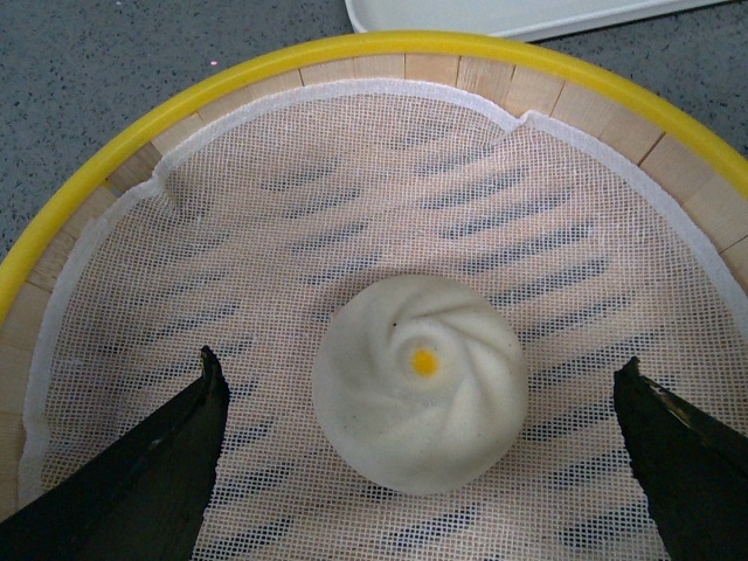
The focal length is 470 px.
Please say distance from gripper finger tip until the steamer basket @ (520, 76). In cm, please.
10.3
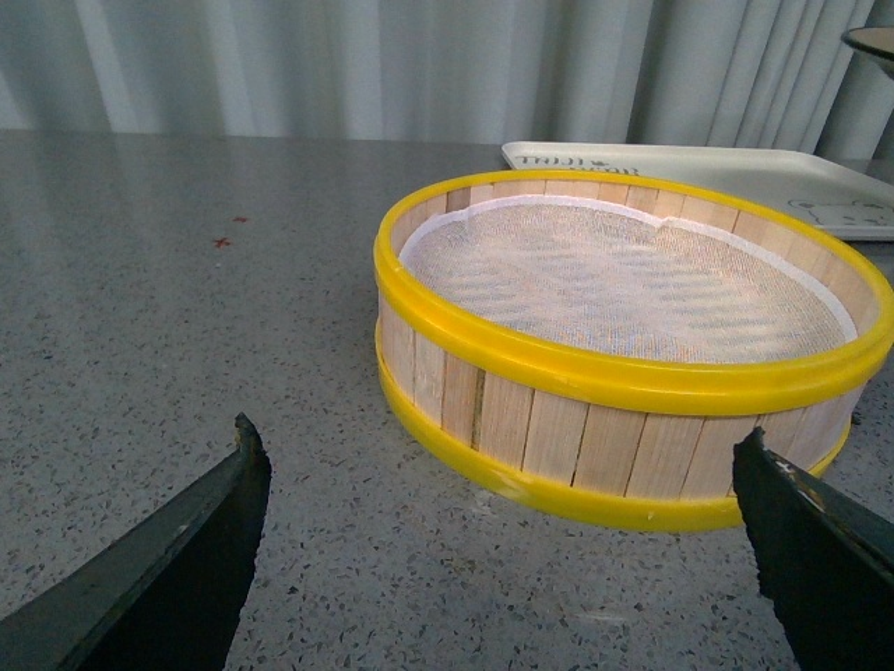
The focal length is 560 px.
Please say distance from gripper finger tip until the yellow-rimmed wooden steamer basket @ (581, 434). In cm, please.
8.6
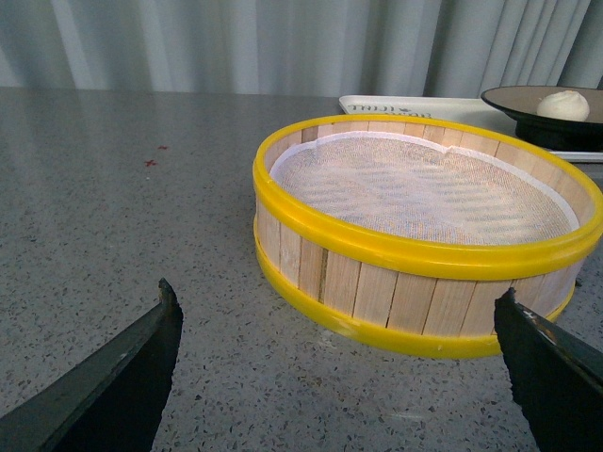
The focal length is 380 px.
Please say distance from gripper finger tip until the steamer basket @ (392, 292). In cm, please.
8.6
